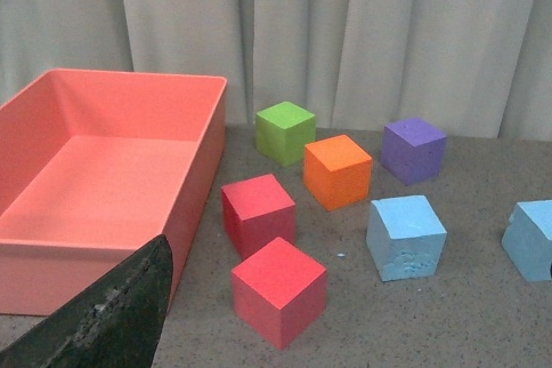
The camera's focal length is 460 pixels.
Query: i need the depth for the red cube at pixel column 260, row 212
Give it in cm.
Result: Approximately 45.2 centimetres.
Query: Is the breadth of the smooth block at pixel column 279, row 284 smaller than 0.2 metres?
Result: yep
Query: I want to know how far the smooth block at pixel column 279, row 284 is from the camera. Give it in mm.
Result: Around 378 millimetres.
